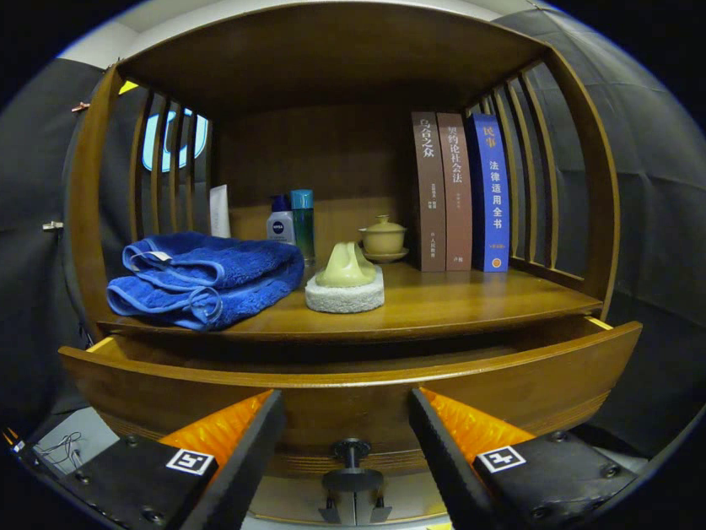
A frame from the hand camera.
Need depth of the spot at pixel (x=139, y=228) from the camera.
26.9cm
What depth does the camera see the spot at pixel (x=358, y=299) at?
22.5cm
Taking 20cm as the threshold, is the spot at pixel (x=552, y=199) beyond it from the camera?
yes
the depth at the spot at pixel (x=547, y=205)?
27.9cm
